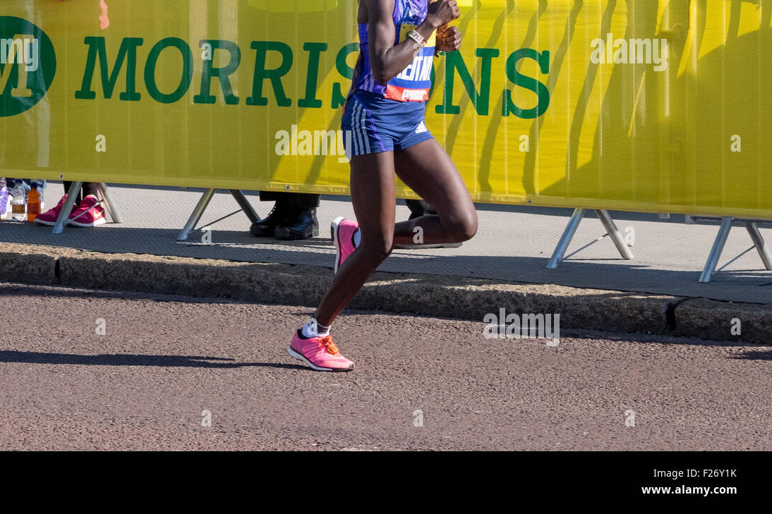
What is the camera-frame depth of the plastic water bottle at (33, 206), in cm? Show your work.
Opposite edges: (34, 186), (32, 222)
True size across the view: about 21.4 cm
Apparent size = sqrt((34 - 32)^2 + (222 - 186)^2) = 36 px
Focal length: about 2730 px
Depth = focal length * true size / apparent size = 2730 * 21.4 / 36 = 1622.8 cm
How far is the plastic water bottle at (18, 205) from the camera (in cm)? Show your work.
Opposite edges: (18, 184), (18, 221)
True size across the view: about 22.4 cm
Apparent size = 221 - 184 = 37 px
Depth = focal length * true size / apparent size = 2730 * 22.4 / 37 = 1652.8 cm
